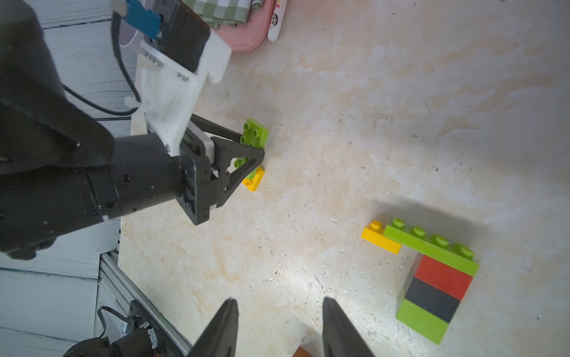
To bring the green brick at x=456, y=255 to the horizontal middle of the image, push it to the left.
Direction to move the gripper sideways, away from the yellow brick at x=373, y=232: left.
